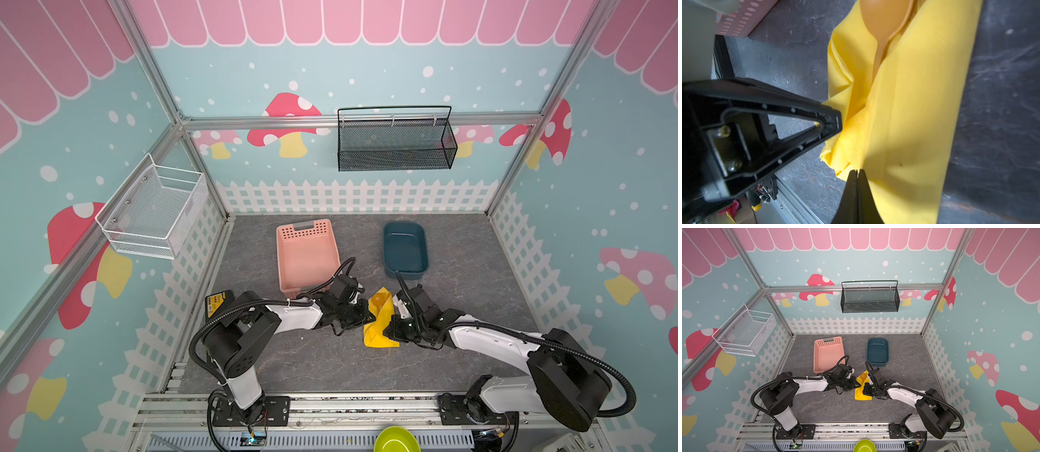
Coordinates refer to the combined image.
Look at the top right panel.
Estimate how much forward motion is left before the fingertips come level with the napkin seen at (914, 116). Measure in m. Around 0.010m to go.
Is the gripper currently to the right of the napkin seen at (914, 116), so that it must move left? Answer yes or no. no
